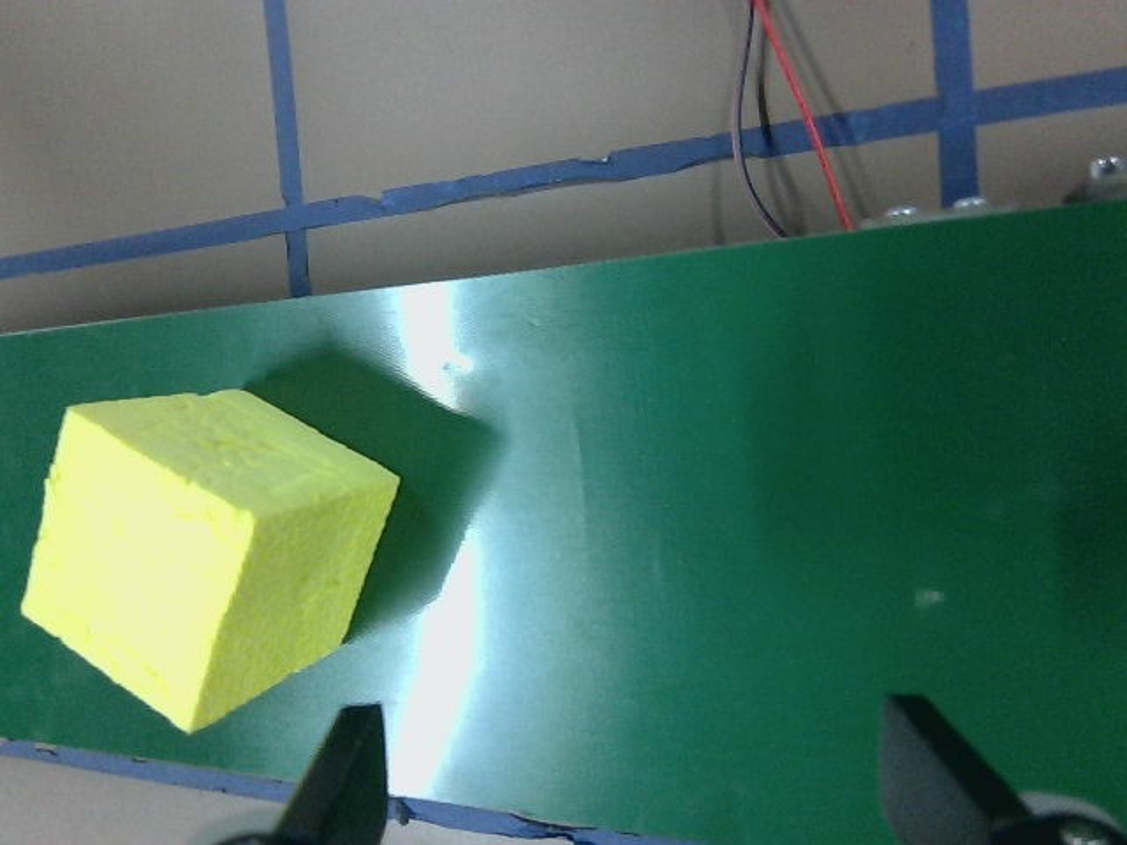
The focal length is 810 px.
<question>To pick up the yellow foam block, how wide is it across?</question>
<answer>about 84 millimeters</answer>
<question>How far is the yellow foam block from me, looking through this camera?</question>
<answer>about 187 millimeters</answer>
